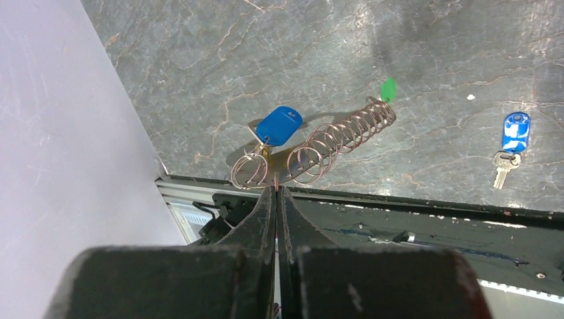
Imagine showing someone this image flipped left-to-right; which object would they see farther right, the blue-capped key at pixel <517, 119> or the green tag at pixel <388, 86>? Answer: the green tag
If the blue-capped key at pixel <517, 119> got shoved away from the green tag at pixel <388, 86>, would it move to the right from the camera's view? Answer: yes
